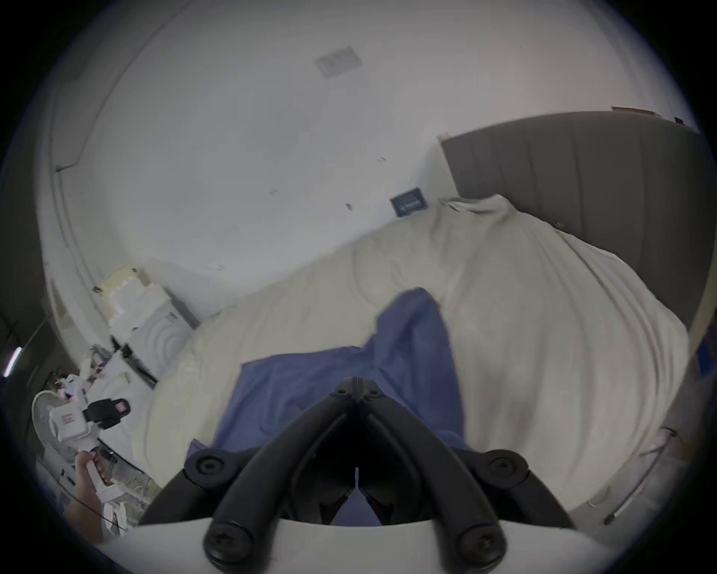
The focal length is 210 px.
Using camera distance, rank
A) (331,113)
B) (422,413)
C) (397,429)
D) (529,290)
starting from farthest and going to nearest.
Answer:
(331,113) > (529,290) > (422,413) > (397,429)

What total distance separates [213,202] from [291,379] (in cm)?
122.2

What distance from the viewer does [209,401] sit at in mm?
498

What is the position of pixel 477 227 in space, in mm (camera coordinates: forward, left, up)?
(610, -388, 197)

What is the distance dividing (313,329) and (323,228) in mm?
736

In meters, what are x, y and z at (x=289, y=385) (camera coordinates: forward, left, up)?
(0.435, 0.159, -0.225)

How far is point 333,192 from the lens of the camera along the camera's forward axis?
1077mm

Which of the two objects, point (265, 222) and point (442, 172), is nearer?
point (442, 172)

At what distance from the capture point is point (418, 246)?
28.37 inches

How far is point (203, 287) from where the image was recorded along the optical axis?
4.420 ft

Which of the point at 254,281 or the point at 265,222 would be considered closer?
the point at 265,222

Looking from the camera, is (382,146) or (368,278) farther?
(382,146)

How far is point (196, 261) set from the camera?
1.244 meters

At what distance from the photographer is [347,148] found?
3.165 ft

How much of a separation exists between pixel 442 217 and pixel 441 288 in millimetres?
494

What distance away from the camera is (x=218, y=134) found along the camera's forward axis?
0.856 metres

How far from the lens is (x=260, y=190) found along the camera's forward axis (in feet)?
3.450

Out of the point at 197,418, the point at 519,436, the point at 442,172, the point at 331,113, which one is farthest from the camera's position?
the point at 442,172

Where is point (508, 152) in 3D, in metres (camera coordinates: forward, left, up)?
(0.429, -0.430, 0.387)

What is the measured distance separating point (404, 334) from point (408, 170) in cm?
96.9

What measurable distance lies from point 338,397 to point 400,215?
3.824 feet

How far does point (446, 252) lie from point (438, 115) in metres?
0.901

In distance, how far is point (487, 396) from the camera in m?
0.240
